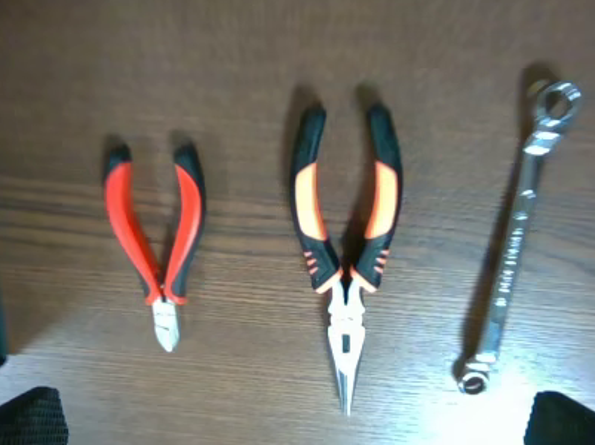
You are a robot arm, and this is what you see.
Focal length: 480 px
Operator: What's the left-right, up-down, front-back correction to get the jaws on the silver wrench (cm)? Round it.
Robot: 12 centimetres to the right; 4 centimetres up; 16 centimetres forward.
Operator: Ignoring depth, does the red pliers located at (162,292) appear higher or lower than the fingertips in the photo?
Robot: Higher.
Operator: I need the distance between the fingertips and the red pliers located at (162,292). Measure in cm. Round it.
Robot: ~18 centimetres.
